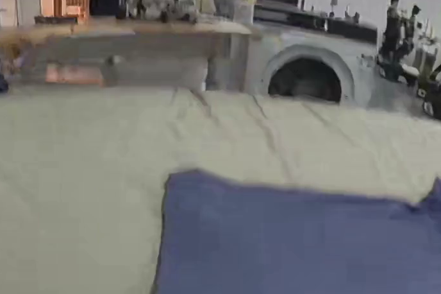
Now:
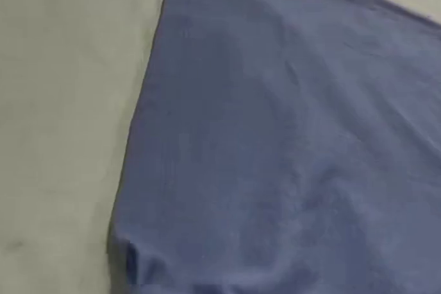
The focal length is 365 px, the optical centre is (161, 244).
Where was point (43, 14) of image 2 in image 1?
[76, 280]
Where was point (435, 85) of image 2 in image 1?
[381, 275]
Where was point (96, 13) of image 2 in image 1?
[115, 279]
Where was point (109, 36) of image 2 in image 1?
out of view
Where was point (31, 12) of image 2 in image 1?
[67, 278]
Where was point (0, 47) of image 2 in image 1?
out of view
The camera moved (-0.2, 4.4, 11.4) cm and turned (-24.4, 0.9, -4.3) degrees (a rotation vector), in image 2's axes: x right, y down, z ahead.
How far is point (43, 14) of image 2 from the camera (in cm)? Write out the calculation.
In image 1: (76, 280)
Lens distortion: too large to triangulate
Depth ≈ 21.7 cm
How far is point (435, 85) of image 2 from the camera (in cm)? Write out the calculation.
In image 1: (381, 275)
Lens distortion: too large to triangulate
Depth ≈ 26.6 cm
